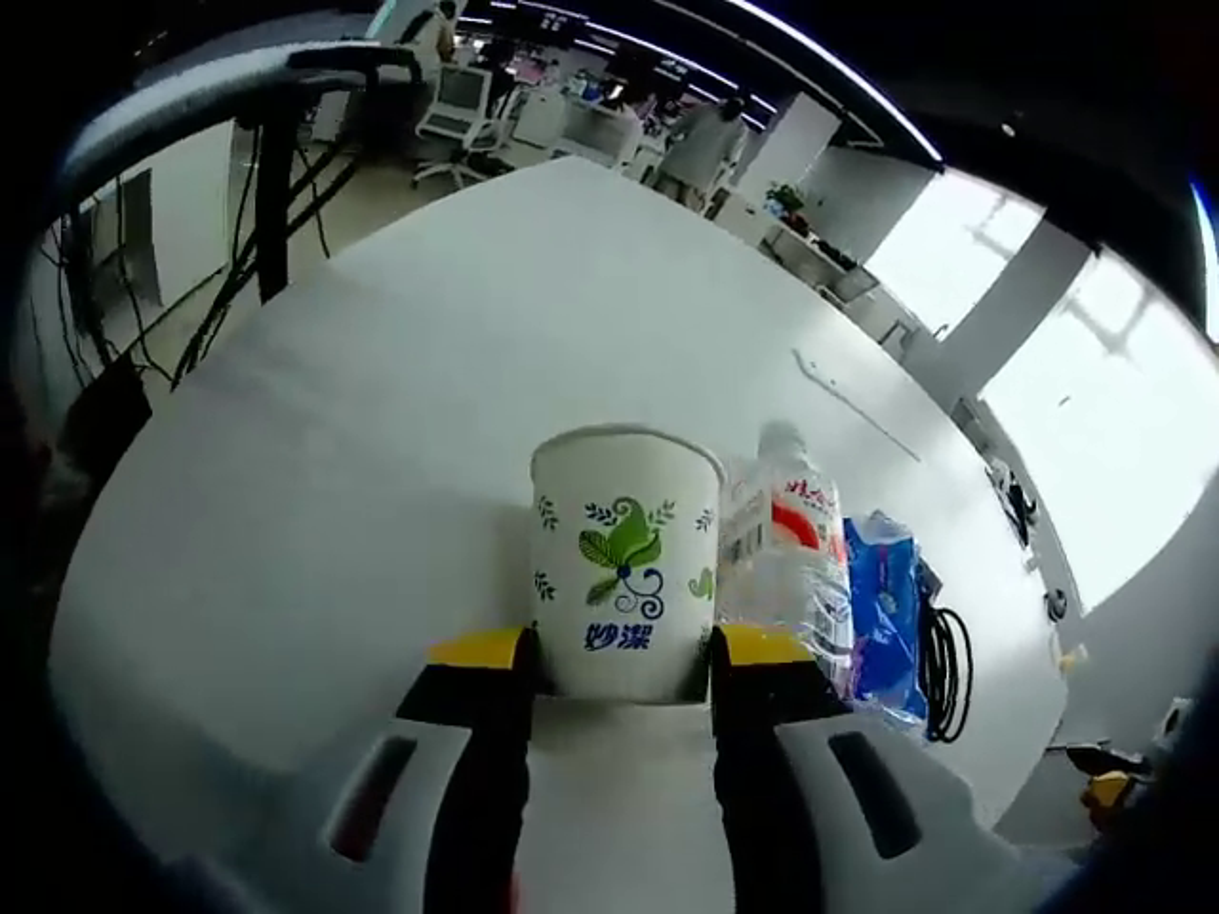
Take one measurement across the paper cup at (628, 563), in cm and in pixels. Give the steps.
Actual size ≈ 5.2 cm
Endpoints: (534, 563), (715, 563)
Apparent size = 715 - 534 = 181 px
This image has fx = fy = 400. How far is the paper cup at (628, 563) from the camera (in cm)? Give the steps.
Depth = focal length · actual size / apparent size = 400 · 5.2 / 181 = 11.5 cm
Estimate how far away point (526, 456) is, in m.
0.19
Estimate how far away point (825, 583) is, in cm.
14.8
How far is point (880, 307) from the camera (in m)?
3.24
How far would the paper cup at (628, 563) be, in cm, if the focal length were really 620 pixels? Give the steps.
Depth = focal length · actual size / apparent size = 620 · 5.2 / 181 = 17.8 cm
